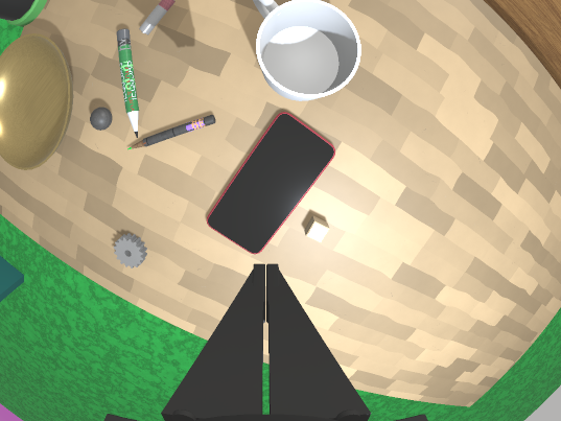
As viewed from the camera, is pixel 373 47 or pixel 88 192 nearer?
pixel 373 47

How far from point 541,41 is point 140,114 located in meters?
0.786

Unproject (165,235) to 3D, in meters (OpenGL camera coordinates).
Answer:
(-0.146, -0.033, -0.356)

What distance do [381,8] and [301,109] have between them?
0.157 metres

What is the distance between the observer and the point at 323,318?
40.2cm

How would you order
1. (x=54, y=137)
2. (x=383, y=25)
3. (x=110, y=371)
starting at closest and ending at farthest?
(x=383, y=25) < (x=54, y=137) < (x=110, y=371)

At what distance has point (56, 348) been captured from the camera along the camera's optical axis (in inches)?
58.30

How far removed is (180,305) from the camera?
1.288ft

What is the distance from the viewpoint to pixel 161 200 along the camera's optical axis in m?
0.340

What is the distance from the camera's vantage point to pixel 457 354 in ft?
1.476

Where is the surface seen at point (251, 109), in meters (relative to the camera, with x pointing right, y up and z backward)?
(-0.032, 0.110, -0.308)

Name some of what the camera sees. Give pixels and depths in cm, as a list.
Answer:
- battery (157, 15): 25.6 cm
- gear (131, 251): 34.6 cm
- block (317, 229): 33.3 cm
- phone (271, 183): 32.8 cm
- mug (305, 47): 28.2 cm
- pen (176, 132): 30.4 cm

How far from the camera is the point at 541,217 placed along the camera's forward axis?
36.1 centimetres

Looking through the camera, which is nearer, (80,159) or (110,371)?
(80,159)

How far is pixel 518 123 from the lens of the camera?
1.023 ft

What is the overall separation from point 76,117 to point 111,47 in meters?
0.100

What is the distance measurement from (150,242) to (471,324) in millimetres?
538

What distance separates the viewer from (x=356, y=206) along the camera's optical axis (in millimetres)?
347
